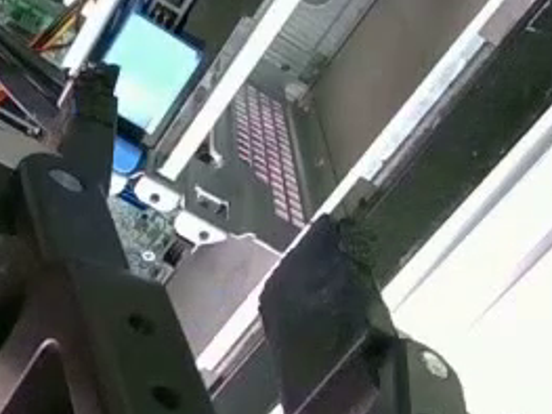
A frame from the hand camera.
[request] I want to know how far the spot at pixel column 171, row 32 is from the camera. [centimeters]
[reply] around 21.6 cm
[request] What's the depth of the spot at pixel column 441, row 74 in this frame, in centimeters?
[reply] around 21.2 cm
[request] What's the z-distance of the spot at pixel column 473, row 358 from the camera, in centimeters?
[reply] around 47.0 cm
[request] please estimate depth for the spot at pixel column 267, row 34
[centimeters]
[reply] around 21.7 cm
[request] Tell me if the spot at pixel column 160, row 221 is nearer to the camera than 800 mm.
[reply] yes
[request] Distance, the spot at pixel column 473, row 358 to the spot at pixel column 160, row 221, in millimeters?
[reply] around 192 mm
